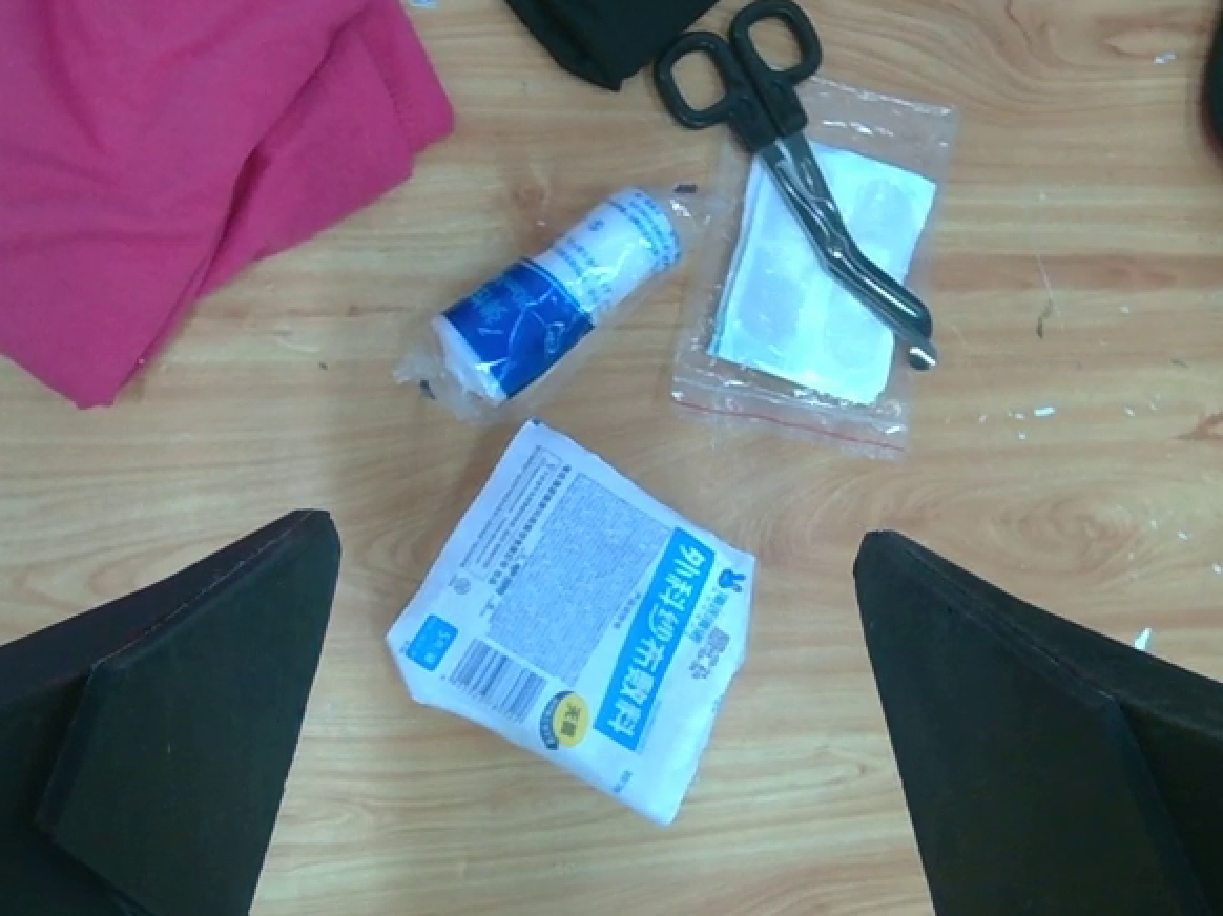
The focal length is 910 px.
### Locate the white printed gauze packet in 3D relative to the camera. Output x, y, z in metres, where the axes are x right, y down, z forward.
[-0.004, 0.062, 0.297]

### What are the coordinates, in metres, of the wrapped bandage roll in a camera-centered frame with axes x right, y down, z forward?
[-0.014, -0.039, 0.281]

